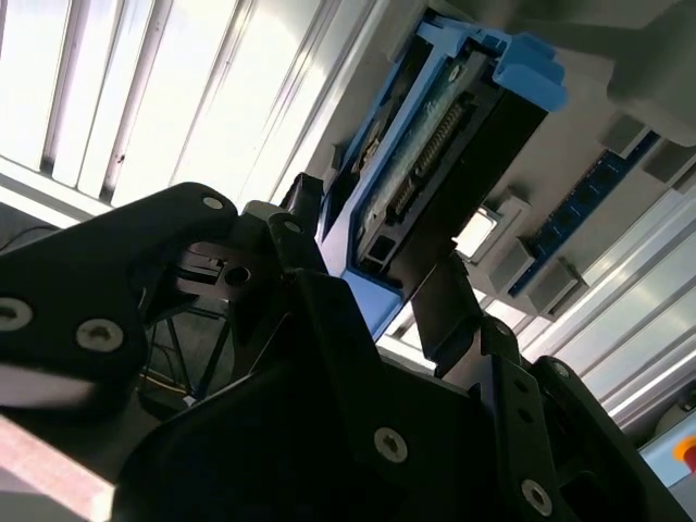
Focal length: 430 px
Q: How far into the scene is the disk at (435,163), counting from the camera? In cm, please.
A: The disk at (435,163) sits about 11.7 cm away.
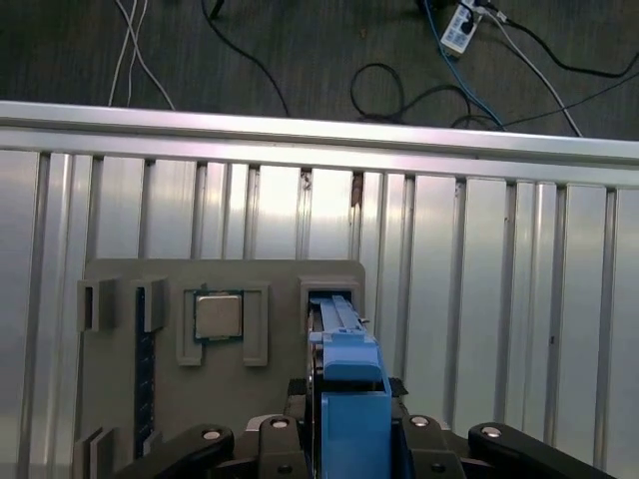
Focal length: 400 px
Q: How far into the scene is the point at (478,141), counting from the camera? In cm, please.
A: The point at (478,141) sits about 30.5 cm away.
